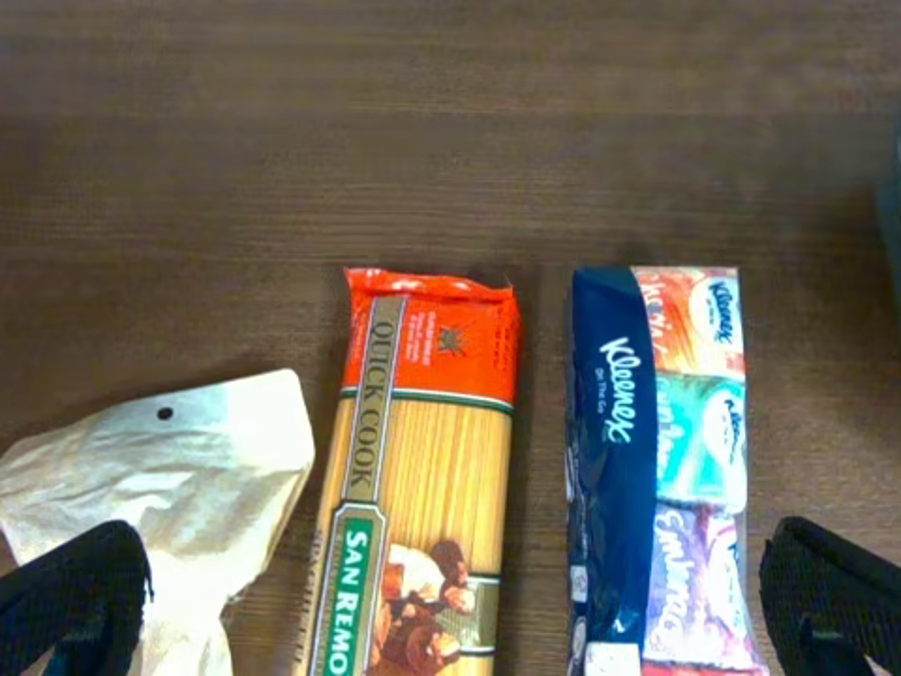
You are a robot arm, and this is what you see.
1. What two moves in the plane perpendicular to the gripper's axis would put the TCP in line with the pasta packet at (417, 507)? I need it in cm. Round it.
You'd move 2 cm left and 11 cm down.
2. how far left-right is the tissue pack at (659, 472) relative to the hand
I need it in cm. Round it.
Probably 7 cm right.
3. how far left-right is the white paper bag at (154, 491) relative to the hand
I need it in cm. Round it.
Probably 14 cm left.
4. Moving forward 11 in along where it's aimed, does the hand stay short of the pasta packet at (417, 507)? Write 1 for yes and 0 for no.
0
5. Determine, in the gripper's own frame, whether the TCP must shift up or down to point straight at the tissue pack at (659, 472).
The gripper should go down.
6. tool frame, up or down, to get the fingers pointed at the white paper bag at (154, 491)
Go down.
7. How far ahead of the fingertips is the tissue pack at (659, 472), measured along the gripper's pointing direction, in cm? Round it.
11 cm along the approach axis.
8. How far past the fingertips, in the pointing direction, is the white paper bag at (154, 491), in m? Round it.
0.15 m forward.
